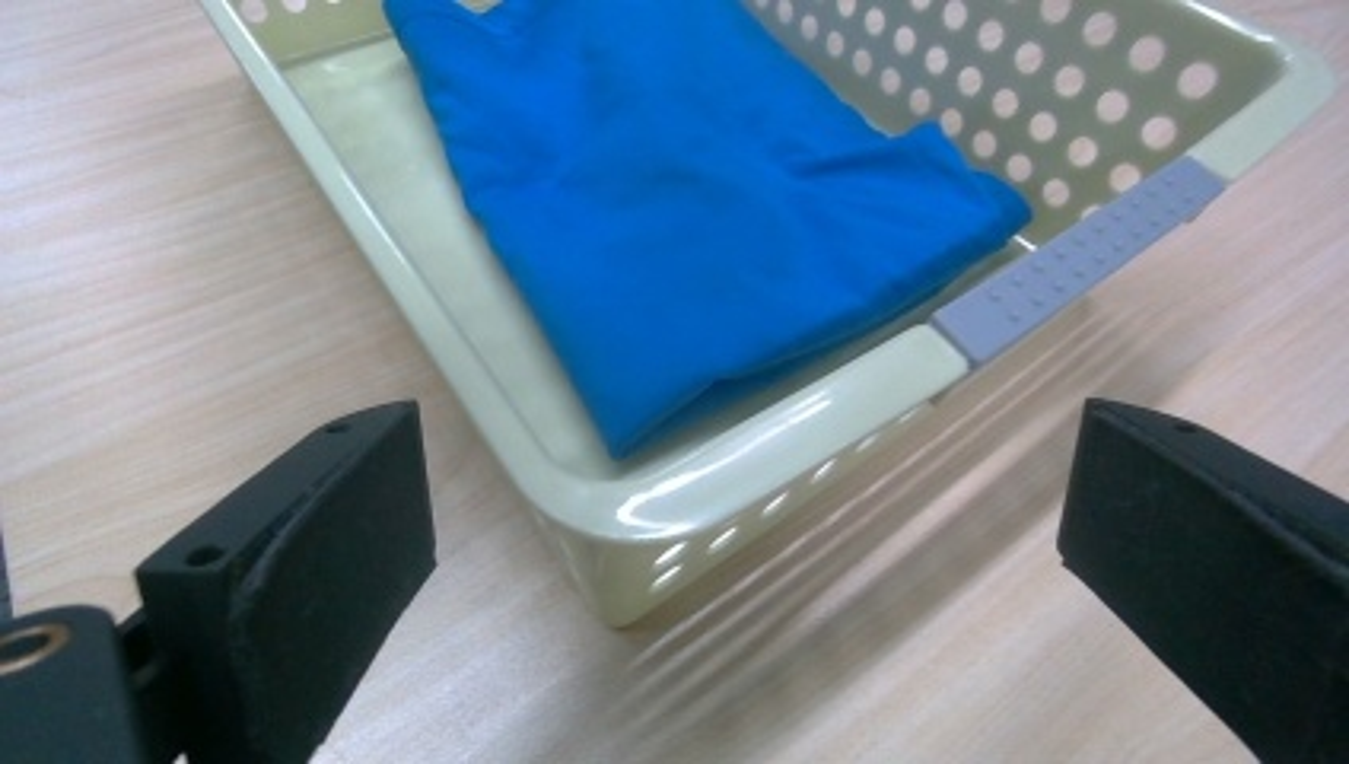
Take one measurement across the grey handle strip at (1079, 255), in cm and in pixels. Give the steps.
Real size ≈ 1.0 cm
Edge pixels: (1065, 233), (1097, 281)
Size in pixels = sqrt((1097 - 1065)^2 + (281 - 233)^2) = 58 px
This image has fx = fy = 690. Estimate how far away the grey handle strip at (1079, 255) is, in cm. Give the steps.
Depth = focal length * real size / size in pixels = 690 * 1.0 / 58 = 11.9 cm
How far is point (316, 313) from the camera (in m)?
0.208
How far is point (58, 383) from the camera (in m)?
0.188
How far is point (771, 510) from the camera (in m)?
0.160
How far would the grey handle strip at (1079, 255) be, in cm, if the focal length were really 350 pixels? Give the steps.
Depth = focal length * real size / size in pixels = 350 * 1.0 / 58 = 6.0 cm
